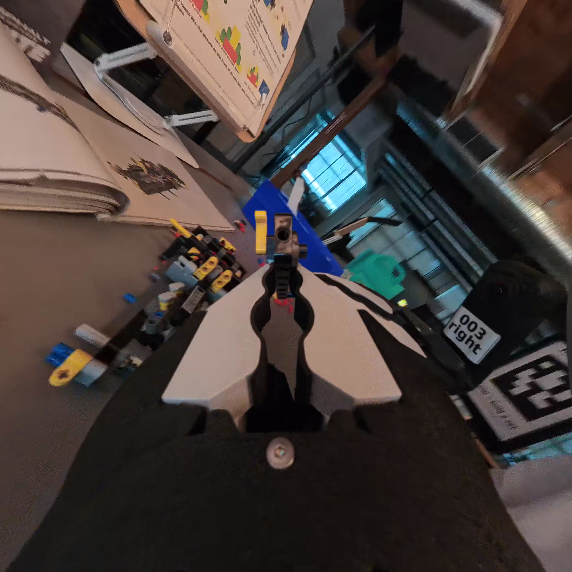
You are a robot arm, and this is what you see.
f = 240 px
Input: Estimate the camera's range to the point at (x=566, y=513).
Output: Its depth is about 8.4 inches.
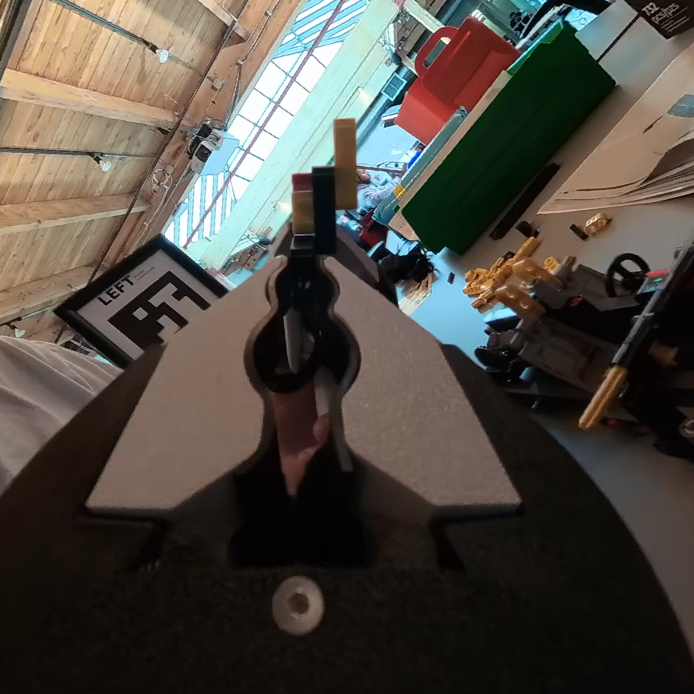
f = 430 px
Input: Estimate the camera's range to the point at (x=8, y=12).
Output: Its depth is about 81.9 inches.
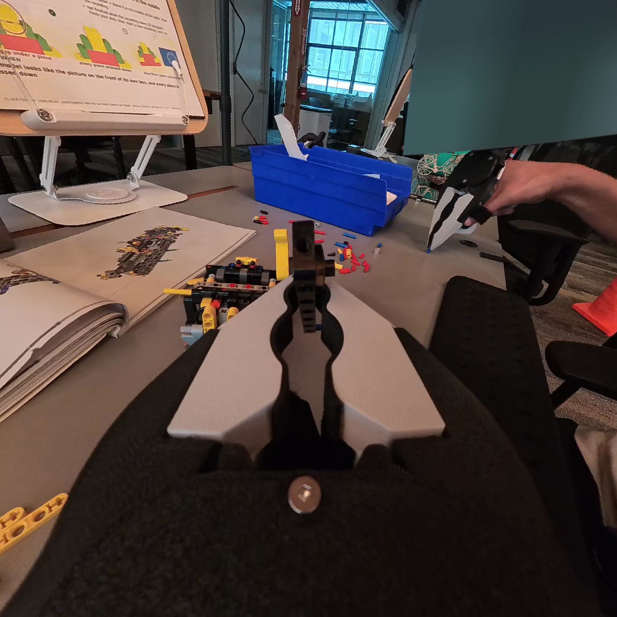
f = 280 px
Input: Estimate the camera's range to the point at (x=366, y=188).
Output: Its depth is about 18.1 inches.
